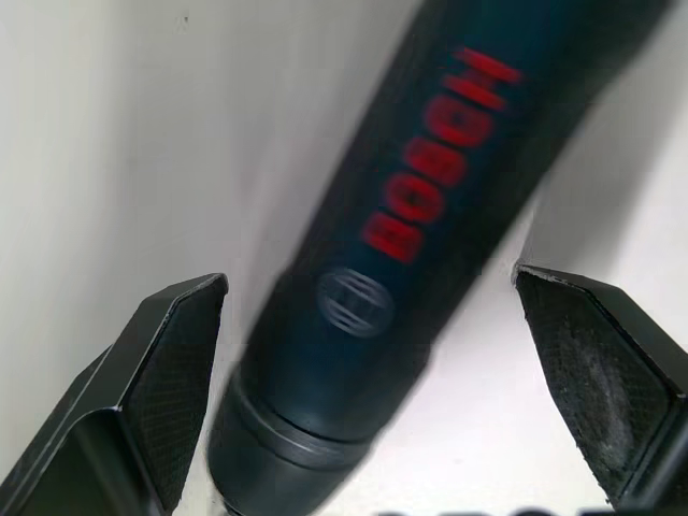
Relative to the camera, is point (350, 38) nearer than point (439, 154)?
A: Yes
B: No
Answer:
B: No
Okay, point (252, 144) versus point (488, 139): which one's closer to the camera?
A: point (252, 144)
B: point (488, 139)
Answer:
B: point (488, 139)
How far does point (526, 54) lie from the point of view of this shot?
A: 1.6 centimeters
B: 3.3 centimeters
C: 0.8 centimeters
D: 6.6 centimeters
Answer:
D: 6.6 centimeters
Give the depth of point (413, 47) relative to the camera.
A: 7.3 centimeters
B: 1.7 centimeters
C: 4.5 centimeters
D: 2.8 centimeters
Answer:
A: 7.3 centimeters
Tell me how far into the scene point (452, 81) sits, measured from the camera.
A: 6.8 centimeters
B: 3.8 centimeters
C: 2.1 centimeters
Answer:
A: 6.8 centimeters
